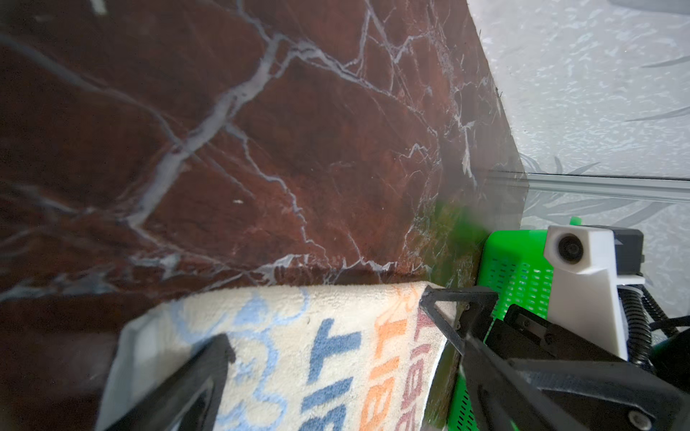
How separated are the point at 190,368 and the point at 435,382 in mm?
315

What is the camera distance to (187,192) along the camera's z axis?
8.2cm

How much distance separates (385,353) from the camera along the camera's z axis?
7.23 inches

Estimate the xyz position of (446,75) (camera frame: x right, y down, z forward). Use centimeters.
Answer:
(8.5, -10.8, 20.0)

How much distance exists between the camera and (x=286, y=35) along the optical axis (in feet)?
0.322

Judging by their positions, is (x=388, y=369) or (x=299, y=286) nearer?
(x=299, y=286)

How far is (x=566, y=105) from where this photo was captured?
1.171 feet

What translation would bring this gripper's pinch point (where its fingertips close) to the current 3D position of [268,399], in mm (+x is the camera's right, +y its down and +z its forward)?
(-34, 29, 17)

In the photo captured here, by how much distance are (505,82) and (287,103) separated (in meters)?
0.367

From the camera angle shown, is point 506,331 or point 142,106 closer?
point 142,106

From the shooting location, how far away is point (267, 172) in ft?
0.333

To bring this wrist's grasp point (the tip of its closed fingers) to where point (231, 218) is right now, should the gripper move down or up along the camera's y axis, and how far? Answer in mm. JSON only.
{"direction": "up", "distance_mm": 49}

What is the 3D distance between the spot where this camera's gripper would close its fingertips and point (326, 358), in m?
0.049

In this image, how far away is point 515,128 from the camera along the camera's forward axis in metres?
0.448

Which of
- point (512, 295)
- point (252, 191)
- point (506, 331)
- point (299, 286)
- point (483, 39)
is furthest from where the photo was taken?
point (512, 295)

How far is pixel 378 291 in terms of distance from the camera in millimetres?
166

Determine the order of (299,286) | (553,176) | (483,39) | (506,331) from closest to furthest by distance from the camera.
(299,286) < (506,331) < (483,39) < (553,176)

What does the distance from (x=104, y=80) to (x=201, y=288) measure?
0.214ft

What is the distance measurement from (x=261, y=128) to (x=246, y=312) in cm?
7.0

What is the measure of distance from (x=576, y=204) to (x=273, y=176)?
745 mm

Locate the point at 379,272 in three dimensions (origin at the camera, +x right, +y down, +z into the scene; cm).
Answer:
(2.5, 3.9, 17.4)

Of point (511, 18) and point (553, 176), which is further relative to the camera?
point (553, 176)

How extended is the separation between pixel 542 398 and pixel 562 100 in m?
0.436

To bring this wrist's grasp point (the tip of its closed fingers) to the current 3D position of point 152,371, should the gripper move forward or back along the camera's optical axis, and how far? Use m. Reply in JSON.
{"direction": "back", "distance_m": 0.017}

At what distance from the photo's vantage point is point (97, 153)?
0.216ft

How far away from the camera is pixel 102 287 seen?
0.071 m

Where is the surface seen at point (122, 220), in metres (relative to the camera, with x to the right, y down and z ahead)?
(-0.065, 0.002, 0.072)
